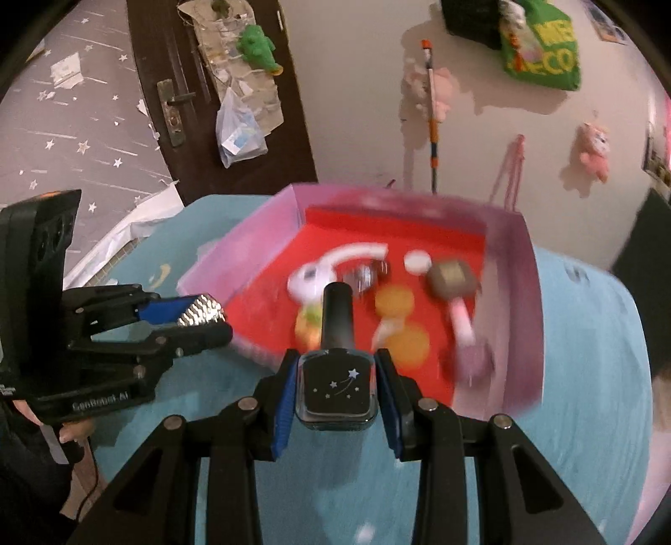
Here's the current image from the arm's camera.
The estimated depth of the brown-headed toy mallet @ 453,279 from the camera is 228 mm.
From the viewpoint of this photo, the dark nail-polish bottle @ 338,377 is 101 mm away.
The actual distance between the brown-headed toy mallet @ 453,279 and the dark nail-polish bottle @ 338,377 is close to 176 mm.
